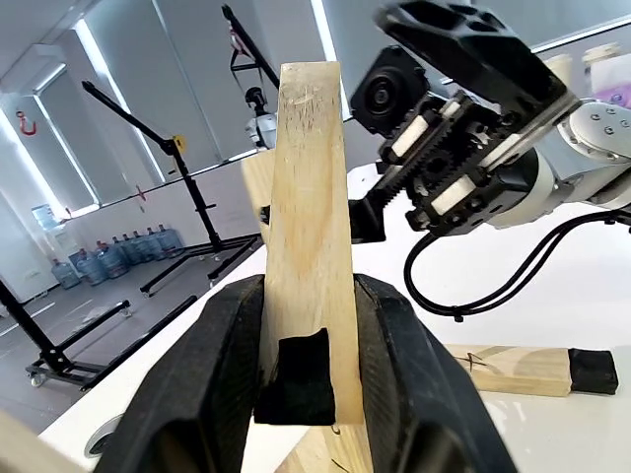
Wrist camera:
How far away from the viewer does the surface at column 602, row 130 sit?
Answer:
197 millimetres.
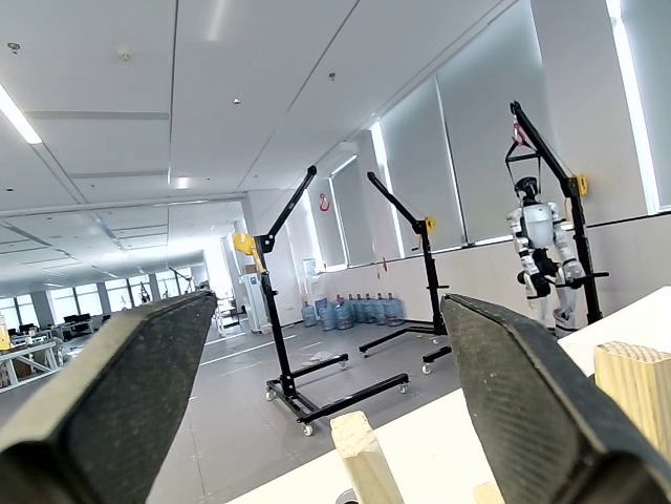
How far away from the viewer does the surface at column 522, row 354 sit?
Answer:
63 millimetres.
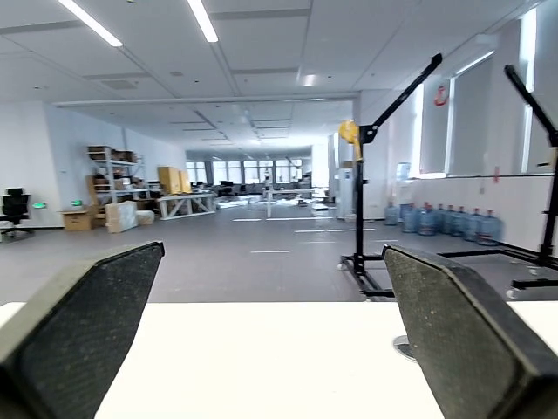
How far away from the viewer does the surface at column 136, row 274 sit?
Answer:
83 millimetres.
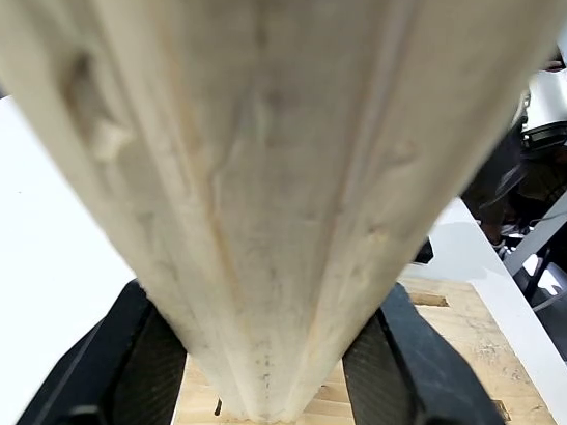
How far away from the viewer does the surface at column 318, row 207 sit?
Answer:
47 millimetres.
